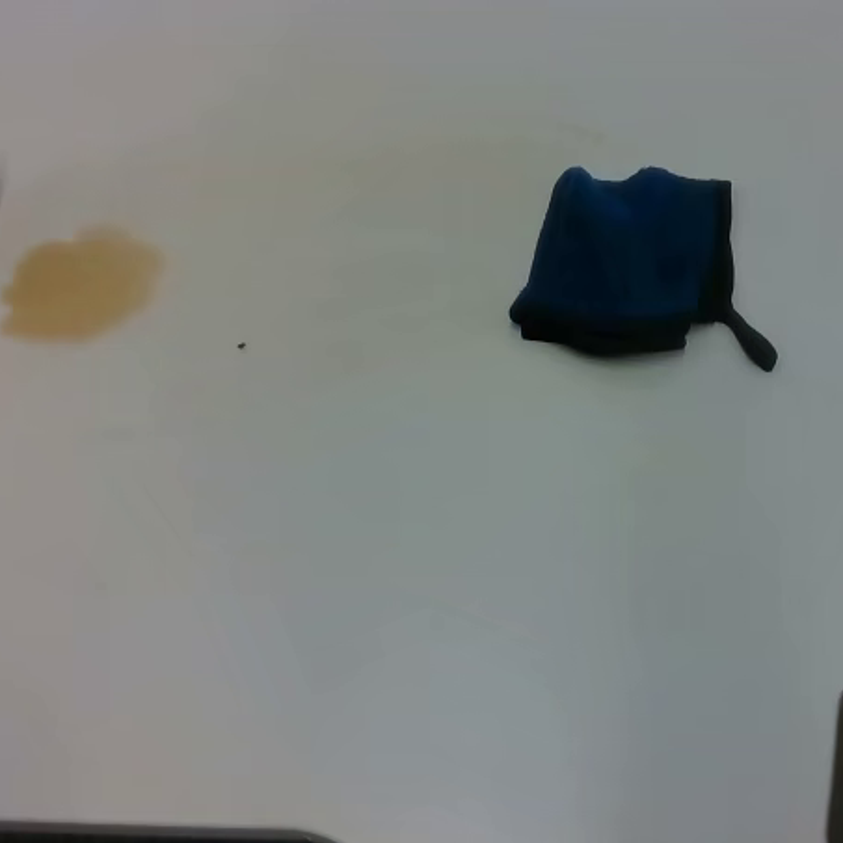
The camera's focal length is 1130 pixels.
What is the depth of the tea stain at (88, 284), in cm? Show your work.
True size ≈ 7.7 cm
Endpoints: (10, 284), (155, 284)
Size in pixels = 155 - 10 = 145 px
Distance = focal length × true size / size in pixels = 1130 × 7.7 / 145 = 60.0 cm
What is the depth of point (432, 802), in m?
0.463
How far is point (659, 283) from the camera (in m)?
0.594
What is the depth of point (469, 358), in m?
0.583
